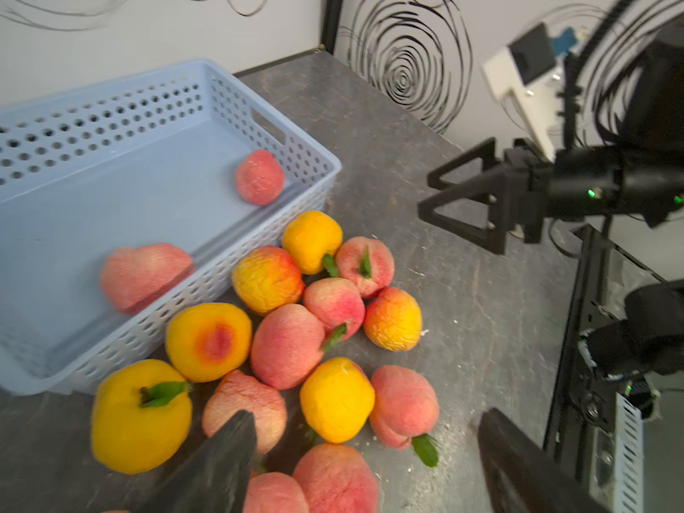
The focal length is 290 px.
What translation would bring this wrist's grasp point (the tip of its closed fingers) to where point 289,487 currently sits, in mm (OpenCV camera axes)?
(-42, 89, 95)

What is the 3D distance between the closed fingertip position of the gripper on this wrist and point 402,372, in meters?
0.203

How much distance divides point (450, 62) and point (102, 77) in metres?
0.609

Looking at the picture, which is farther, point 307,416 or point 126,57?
point 126,57

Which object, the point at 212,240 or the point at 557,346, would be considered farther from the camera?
the point at 557,346

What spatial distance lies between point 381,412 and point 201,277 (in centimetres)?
20.0

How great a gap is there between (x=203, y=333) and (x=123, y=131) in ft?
0.980

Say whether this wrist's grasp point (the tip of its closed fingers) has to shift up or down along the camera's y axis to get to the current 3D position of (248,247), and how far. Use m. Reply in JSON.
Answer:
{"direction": "up", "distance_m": 0.060}

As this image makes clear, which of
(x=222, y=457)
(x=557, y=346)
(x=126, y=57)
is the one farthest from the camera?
(x=126, y=57)

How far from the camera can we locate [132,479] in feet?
0.815

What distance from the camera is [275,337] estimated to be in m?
0.260

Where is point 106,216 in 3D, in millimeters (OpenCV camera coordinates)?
(-270, -43, 357)

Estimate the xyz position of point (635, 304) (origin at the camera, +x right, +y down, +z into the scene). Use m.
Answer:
(0.373, 0.057, 0.333)

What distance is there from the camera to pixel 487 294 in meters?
0.429

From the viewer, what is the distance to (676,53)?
0.157 metres

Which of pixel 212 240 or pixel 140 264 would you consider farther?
pixel 212 240

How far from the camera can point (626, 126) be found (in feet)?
0.643

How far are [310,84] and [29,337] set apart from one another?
21.98 inches

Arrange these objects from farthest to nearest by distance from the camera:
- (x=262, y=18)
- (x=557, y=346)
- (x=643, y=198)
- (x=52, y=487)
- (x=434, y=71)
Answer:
(x=434, y=71) > (x=262, y=18) > (x=557, y=346) > (x=52, y=487) > (x=643, y=198)

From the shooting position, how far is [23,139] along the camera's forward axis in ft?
1.064

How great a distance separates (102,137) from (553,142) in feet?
1.643

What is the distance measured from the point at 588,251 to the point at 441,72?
0.466 m

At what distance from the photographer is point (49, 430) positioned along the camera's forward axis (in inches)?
10.05

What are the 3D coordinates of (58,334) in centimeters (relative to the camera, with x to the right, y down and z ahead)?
(-26.1, 6.8, 28.9)

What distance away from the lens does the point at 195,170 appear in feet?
1.378

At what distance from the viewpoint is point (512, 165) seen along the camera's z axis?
21.4 centimetres

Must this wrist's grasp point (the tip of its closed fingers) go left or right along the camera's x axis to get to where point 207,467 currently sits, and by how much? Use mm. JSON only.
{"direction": "left", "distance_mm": 40}
